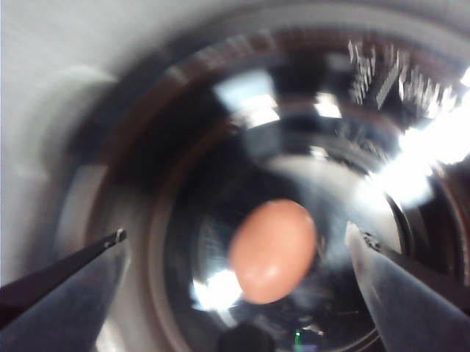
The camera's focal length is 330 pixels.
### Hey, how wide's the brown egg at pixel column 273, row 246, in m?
0.044 m

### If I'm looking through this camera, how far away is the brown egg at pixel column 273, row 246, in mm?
171 mm

